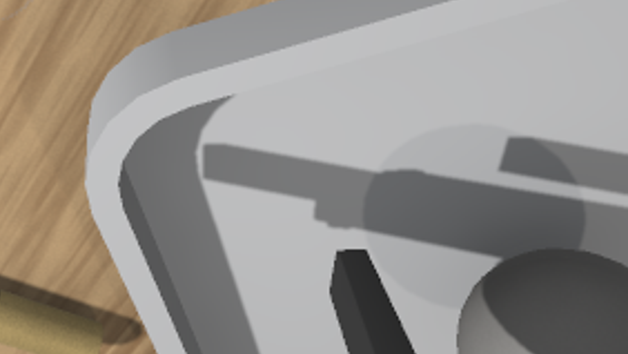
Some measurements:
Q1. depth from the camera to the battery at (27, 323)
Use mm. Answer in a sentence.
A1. In this image, the depth of the battery at (27, 323) is roughly 193 millimetres.

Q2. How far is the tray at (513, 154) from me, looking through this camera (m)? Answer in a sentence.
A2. The estimated depth of the tray at (513, 154) from the camera is 0.205 metres.

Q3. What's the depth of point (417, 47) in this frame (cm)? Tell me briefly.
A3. The distance from the camera to point (417, 47) is 17.6 centimetres.

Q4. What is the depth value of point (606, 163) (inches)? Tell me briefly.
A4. From the lens, point (606, 163) is about 8.5 inches away.

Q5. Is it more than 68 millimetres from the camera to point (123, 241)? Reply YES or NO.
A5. YES

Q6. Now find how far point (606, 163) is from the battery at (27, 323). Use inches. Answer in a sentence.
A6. The battery at (27, 323) and point (606, 163) sit about 6.6 inches from each other.

